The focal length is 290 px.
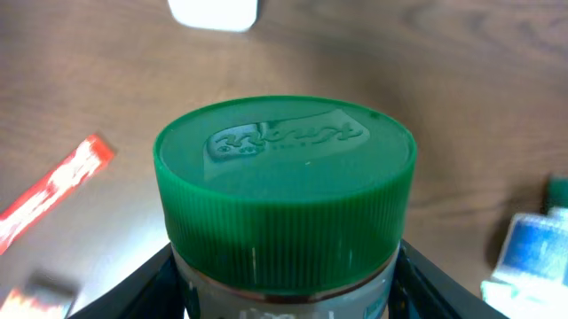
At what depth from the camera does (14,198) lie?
30.7 centimetres

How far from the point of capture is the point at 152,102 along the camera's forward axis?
32.7 cm

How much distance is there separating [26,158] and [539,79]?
25.23 inches

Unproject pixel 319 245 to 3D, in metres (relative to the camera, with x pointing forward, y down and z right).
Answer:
(0.060, 0.018, 0.008)

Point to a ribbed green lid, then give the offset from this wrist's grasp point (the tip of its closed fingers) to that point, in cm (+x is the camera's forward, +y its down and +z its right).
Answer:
(284, 177), offset (-3.1, -3.1, 0.1)

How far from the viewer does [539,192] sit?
381mm

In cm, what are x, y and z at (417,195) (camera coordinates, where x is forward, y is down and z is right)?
(36.0, 4.7, 17.1)

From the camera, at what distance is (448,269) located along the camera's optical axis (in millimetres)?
362

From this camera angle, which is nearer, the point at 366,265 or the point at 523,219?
the point at 366,265

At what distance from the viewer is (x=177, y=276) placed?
0.082 meters

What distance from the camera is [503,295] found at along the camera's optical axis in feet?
1.196

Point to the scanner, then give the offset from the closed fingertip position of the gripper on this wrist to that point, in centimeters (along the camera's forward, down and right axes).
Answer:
[213,13], offset (20.6, -18.7, -7.1)

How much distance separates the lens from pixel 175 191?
6.4cm

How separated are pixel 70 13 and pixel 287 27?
247mm

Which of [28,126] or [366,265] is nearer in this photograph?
[366,265]

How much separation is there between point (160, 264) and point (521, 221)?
42.3 cm

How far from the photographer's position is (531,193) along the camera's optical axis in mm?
379

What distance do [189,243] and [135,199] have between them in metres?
0.293

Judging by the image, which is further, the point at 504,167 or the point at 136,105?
the point at 504,167
